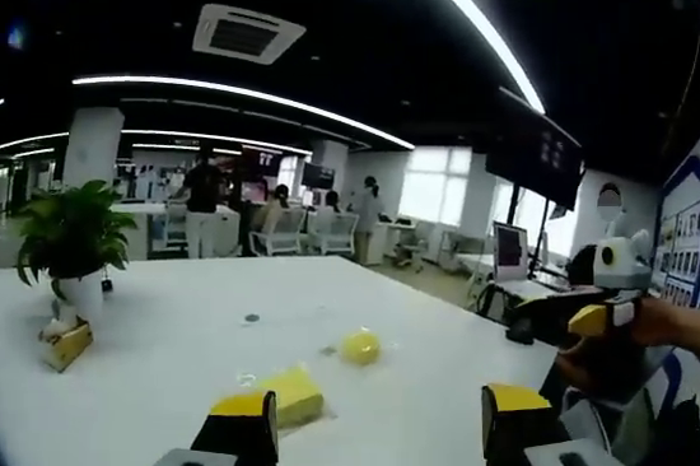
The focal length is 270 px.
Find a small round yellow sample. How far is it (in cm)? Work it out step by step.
Location: (362, 346)
Edges: (341, 347), (379, 347)
Size in pixels = 379 - 341 = 38 px
Real size ~ 8.0 cm
Depth = focal length * real size / size in pixels = 270 * 8.0 / 38 = 56.8 cm
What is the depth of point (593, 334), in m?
0.19
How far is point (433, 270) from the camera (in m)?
5.28
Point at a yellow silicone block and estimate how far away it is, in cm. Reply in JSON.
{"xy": [299, 397], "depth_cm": 34.4}
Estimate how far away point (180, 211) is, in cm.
226.9
